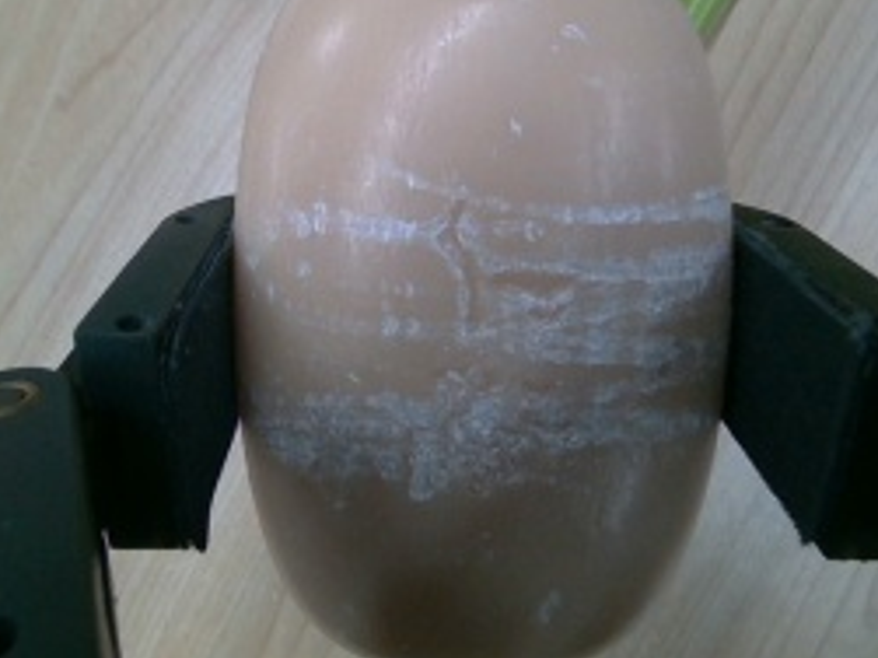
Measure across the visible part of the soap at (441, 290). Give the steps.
True size ≈ 5.1 cm
Edge pixels: (236, 290), (729, 290)
Size in pixels = 729 - 236 = 493 px
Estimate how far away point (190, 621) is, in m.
0.189
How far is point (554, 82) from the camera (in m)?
0.069
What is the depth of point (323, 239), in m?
0.072
